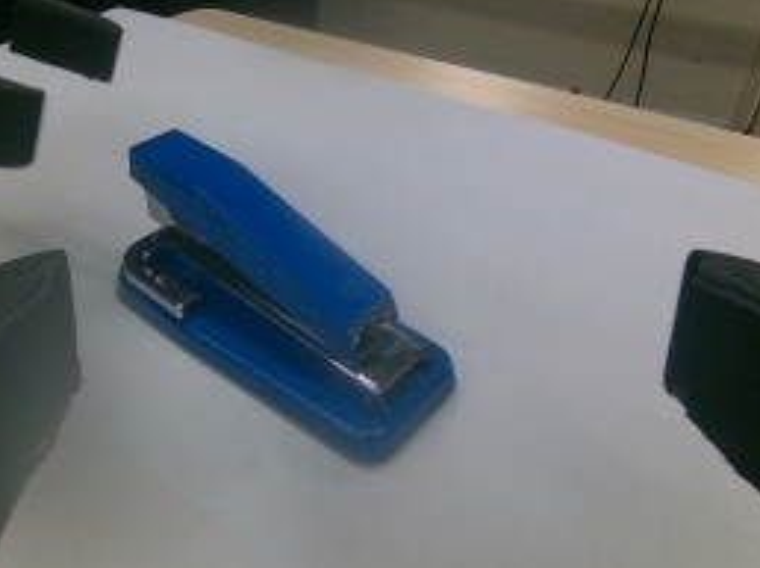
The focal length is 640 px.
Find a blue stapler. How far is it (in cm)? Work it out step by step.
Position in the image: (240, 281)
Edge pixels: (217, 368), (320, 232)
Span in the image = sqrt((320 - 217)**2 + (368 - 232)**2) = 171 px
Physical span ~ 5.8 cm
Depth = focal length * physical span / span in the image = 640 * 5.8 / 171 = 21.7 cm
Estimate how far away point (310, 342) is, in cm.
20.4
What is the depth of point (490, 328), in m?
0.23
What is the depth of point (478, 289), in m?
0.25
